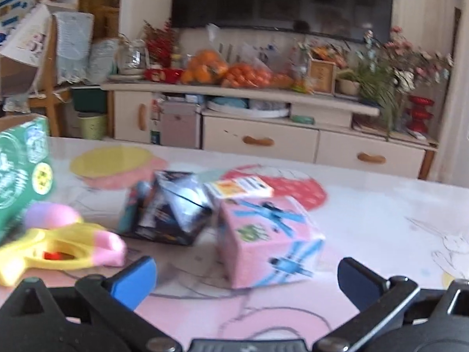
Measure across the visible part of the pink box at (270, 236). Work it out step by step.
Physical span ≈ 7.2 cm
Edges: (266, 198), (275, 284)
Span in pixels = √((275 − 266)² + (284 − 198)²) = 86 px
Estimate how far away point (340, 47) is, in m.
1.30
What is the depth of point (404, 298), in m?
0.07
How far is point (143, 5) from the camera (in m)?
1.36
